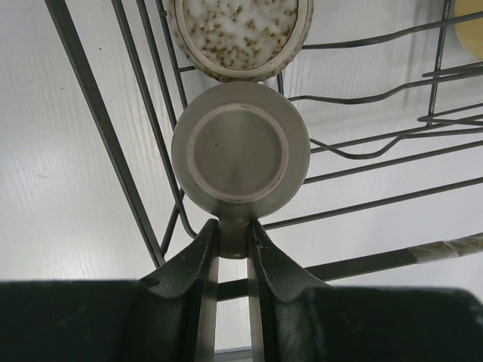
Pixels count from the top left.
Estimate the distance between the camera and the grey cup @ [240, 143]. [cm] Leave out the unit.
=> 11.7
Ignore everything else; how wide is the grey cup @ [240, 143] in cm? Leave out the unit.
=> 5.5
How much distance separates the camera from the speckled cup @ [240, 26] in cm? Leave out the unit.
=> 11.5
